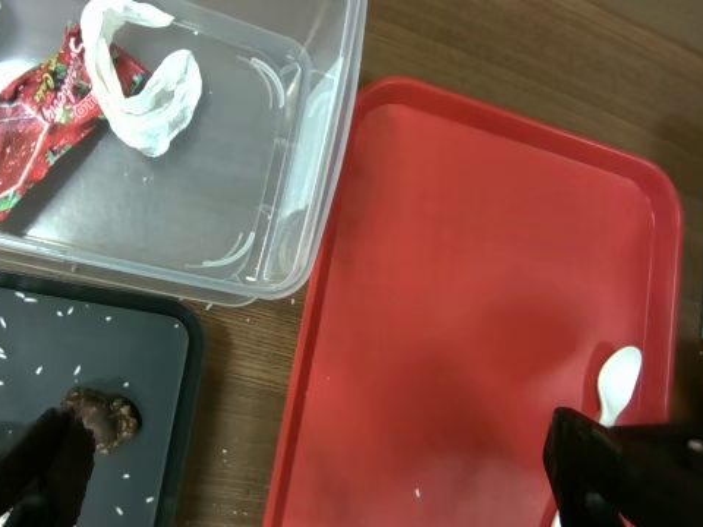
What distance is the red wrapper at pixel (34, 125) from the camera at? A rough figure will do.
26 centimetres.

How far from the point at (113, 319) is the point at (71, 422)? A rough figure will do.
21 centimetres.

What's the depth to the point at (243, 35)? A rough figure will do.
32 centimetres.

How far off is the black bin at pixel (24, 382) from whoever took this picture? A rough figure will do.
26 centimetres.

